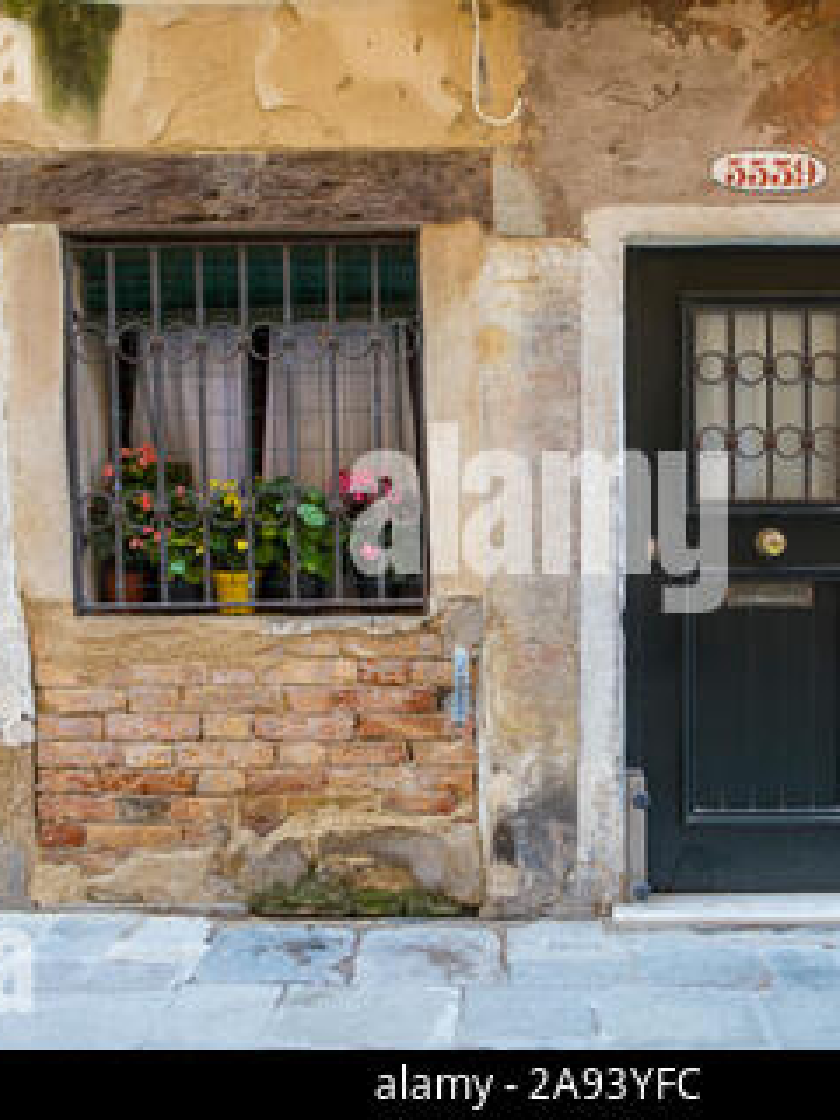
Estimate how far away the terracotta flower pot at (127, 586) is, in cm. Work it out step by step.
Opposite edges: (100, 583), (149, 583)
Physical span ≈ 17.3 cm
Span in pixels = 149 - 100 = 49 px
Focal length ≈ 1110 px
Distance = focal length × physical span / span in pixels = 1110 × 17.3 / 49 = 391.9 cm
